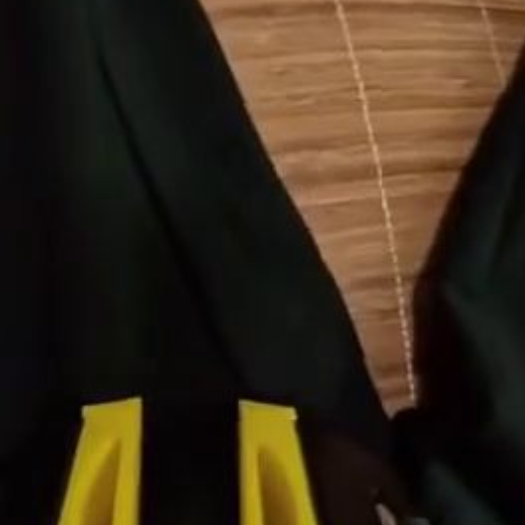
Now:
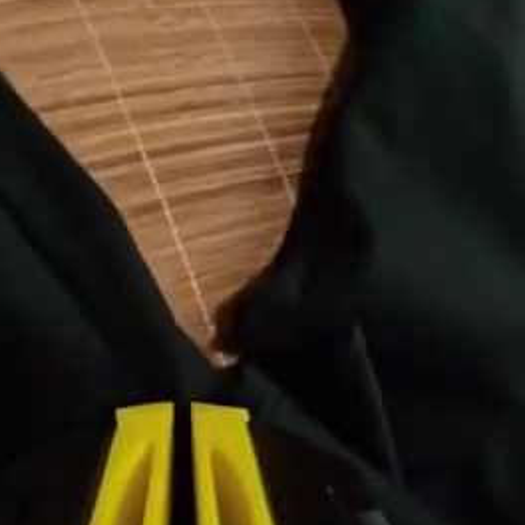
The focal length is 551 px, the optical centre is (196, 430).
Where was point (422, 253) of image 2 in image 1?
out of view
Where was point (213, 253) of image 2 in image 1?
[392, 70]
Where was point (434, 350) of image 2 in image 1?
out of view
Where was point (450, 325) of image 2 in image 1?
out of view
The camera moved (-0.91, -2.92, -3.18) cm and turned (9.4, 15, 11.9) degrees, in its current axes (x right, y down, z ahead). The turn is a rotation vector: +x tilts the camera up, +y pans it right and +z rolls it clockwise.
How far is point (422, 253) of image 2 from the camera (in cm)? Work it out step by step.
Match in image 1: out of view, so can't triangulate
Depth by eye ≈ 21.7 cm
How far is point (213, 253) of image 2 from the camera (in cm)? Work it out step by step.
Match in image 1: (392, 70)
Lens distortion: too large to triangulate
Depth by eye ≈ 22.0 cm
